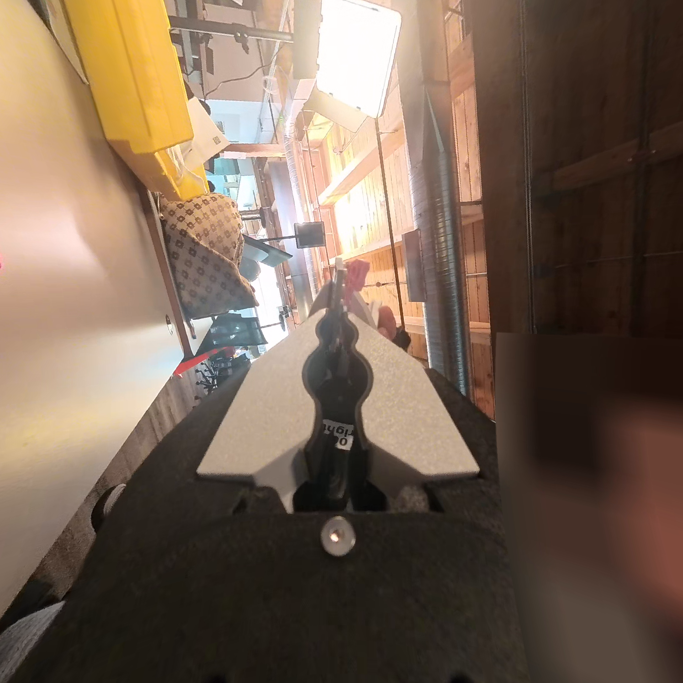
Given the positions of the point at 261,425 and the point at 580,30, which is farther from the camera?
the point at 580,30

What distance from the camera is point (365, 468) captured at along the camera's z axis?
2.94 inches

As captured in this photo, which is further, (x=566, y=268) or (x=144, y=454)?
(x=566, y=268)

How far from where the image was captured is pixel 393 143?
371.6 centimetres

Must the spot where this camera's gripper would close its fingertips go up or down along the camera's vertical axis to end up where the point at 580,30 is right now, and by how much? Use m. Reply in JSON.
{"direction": "up", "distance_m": 2.143}

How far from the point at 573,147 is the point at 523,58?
28.22 inches

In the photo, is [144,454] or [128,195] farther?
[144,454]

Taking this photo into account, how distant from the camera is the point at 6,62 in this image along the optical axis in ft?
0.546

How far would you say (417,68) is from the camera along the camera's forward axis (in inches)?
89.93

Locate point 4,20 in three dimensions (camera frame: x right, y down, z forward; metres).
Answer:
(-0.208, -0.198, 0.176)

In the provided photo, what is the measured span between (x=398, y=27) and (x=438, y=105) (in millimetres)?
2096

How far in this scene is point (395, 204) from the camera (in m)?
4.222

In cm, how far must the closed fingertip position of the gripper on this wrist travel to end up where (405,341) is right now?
9.7

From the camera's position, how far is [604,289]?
2202 mm

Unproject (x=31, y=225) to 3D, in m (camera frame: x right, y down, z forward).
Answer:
(-0.162, -0.060, 0.149)

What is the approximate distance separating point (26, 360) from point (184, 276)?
0.508 metres

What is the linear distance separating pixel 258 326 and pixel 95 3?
7.396ft

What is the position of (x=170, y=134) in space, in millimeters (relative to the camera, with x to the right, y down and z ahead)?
(-216, -262, 363)

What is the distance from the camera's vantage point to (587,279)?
2288mm

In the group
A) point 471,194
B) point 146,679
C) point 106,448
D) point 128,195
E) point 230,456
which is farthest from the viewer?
point 471,194

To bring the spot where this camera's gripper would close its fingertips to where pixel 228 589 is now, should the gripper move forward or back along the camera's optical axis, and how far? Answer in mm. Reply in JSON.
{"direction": "back", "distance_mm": 108}

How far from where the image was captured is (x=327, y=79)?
0.883 m

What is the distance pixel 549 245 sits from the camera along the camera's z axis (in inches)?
94.89

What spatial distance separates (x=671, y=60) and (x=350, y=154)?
4.100 metres

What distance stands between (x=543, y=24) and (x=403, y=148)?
72.88 inches

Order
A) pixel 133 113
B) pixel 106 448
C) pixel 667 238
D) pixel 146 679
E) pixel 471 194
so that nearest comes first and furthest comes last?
1. pixel 146 679
2. pixel 106 448
3. pixel 133 113
4. pixel 667 238
5. pixel 471 194

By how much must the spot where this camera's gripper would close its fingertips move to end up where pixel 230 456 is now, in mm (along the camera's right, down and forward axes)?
(-26, 42, -85)
